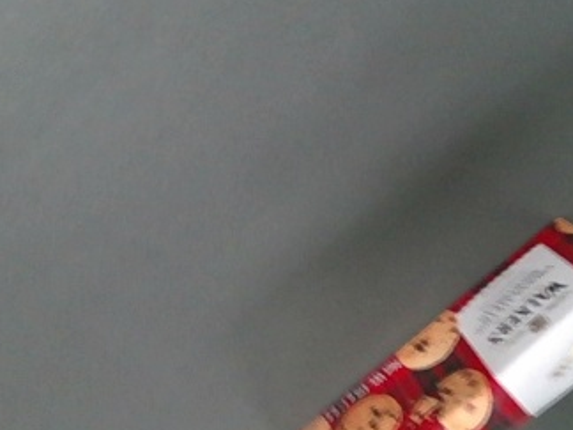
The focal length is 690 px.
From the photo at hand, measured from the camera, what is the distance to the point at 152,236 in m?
0.44

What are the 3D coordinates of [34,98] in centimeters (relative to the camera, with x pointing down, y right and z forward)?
(-6.7, -14.7, 40.7)

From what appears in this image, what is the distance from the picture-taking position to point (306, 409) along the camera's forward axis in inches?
18.77

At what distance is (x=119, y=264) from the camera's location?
44.3 cm

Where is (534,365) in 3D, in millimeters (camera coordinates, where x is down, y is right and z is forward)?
(83, 138, 372)

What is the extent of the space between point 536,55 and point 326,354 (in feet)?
0.77

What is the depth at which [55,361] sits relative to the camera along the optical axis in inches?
17.87

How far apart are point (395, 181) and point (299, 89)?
3.33 inches

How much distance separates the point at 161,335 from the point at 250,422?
9.0 centimetres

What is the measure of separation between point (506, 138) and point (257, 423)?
0.842 feet

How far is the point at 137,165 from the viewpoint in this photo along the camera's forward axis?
43.0cm

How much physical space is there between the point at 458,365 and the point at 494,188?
12.0 centimetres

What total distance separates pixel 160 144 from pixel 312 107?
9.6 cm

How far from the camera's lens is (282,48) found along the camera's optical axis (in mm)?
420

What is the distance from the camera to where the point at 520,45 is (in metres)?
0.43

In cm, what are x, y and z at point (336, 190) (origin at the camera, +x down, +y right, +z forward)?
(-1.5, 3.2, 44.4)

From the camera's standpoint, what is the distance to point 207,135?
42.8 centimetres

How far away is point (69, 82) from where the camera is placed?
1.335 ft
